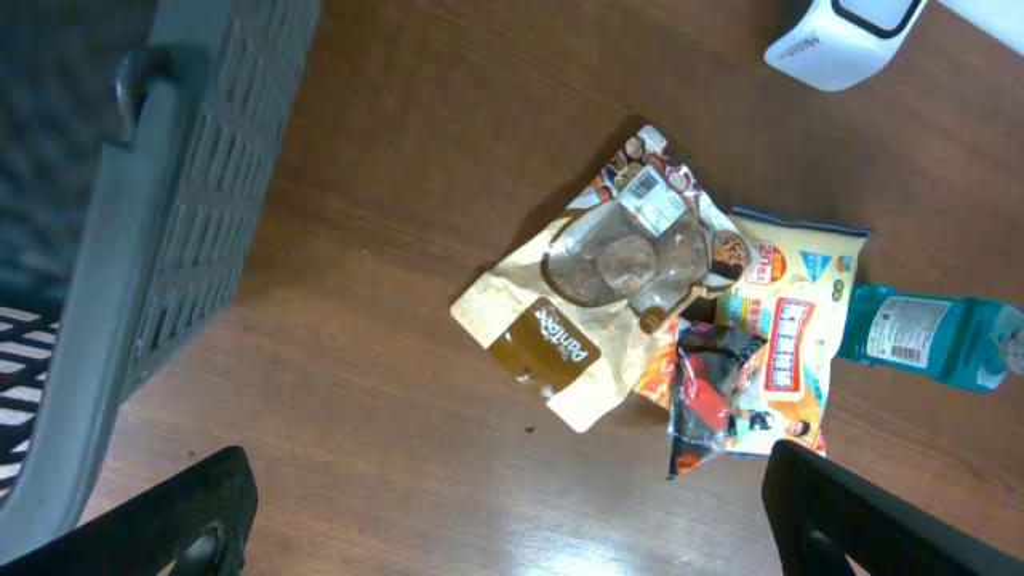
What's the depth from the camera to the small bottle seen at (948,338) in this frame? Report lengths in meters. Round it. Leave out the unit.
0.41
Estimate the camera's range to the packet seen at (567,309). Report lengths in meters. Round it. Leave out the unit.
0.42
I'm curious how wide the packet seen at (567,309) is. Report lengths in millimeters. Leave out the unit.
136
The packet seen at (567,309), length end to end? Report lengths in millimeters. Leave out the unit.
222
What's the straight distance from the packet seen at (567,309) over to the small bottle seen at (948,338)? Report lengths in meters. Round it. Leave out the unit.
0.30
